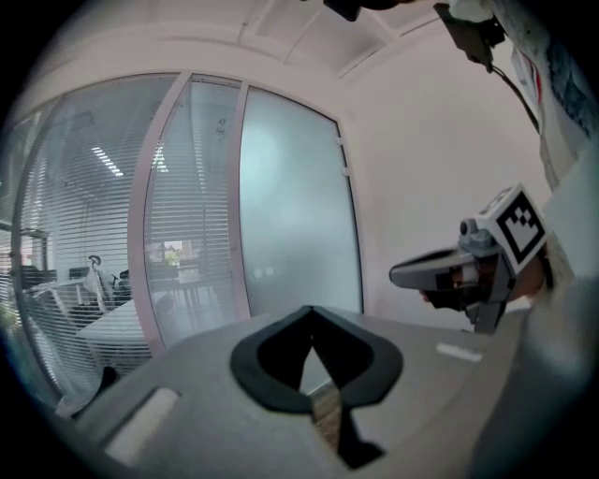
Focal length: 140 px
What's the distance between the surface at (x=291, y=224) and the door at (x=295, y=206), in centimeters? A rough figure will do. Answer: 11
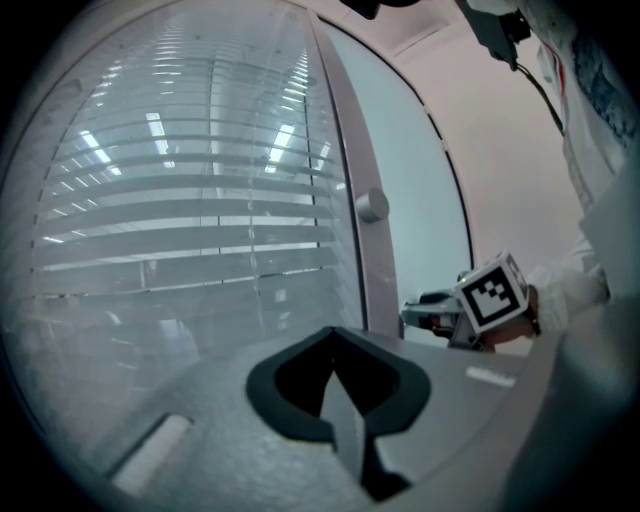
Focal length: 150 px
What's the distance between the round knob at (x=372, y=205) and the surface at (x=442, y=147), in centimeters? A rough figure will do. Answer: 101
